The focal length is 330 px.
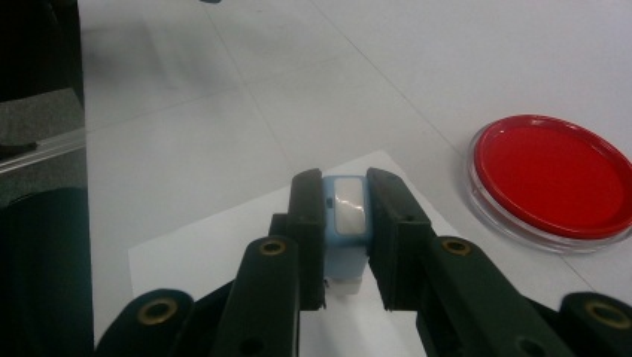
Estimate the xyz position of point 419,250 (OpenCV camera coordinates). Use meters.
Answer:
(0.024, 0.017, 0.075)

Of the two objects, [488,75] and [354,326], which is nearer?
[354,326]

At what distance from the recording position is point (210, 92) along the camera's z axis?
225 millimetres

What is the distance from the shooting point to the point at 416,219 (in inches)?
2.97

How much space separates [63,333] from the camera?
21.0 centimetres

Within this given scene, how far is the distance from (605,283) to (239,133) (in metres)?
0.199

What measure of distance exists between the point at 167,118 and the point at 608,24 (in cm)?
35.3

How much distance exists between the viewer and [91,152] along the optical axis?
19.5 centimetres

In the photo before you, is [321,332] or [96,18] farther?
[96,18]

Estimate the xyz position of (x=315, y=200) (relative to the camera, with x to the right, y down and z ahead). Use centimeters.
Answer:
(0.0, 0.6, 8.6)

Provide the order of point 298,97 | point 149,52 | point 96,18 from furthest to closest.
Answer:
point 96,18, point 149,52, point 298,97

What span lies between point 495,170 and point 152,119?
0.674 feet

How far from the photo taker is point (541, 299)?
0.452 feet

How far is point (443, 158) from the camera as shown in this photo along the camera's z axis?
186mm

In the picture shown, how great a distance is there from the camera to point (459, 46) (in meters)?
0.251

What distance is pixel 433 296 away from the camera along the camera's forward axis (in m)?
0.069

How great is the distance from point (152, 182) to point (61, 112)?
1.306 meters

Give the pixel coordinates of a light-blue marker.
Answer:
(346,216)
